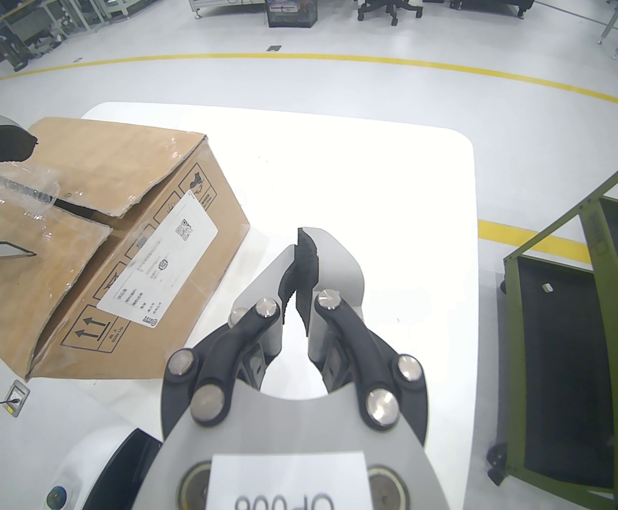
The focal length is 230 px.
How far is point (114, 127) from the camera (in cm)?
26.2
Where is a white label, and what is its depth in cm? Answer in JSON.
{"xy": [153, 261], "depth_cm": 20.9}
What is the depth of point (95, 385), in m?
0.282
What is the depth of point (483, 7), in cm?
213.2
